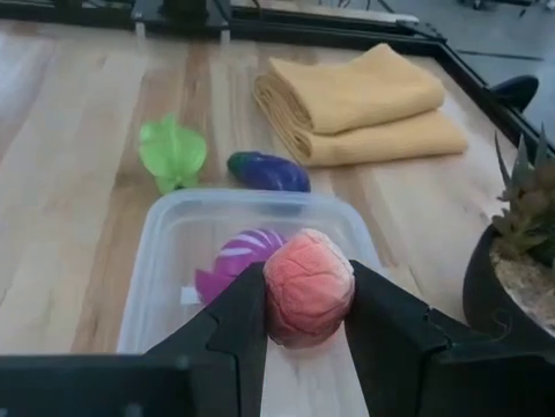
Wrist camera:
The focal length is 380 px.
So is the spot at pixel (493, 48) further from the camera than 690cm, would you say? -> nope
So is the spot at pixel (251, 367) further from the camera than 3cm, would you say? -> yep
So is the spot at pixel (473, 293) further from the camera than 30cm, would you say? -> nope
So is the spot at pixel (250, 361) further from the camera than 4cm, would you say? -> yep
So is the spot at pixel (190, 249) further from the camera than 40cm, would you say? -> nope
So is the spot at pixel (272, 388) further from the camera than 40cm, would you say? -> nope
